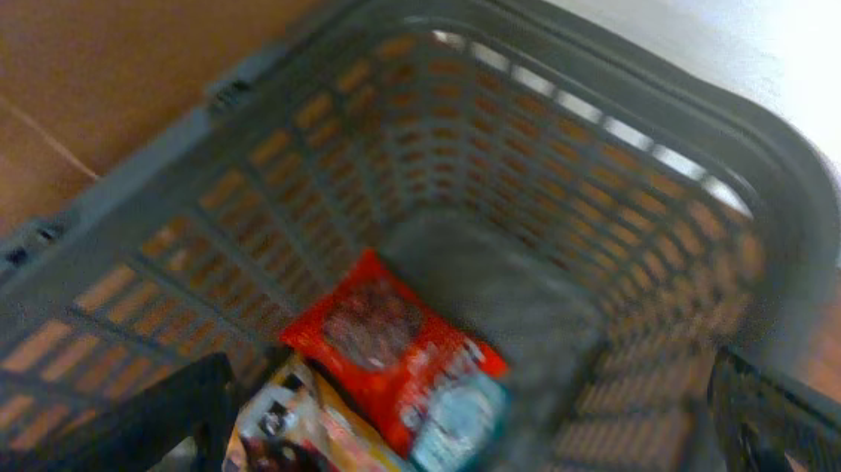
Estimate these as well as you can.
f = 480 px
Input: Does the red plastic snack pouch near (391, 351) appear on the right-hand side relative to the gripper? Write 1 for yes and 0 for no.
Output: 0
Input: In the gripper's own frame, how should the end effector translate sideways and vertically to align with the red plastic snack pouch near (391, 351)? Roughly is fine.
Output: 3 in left; 9 in down.
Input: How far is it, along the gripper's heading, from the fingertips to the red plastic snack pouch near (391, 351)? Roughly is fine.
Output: Around 9 in.
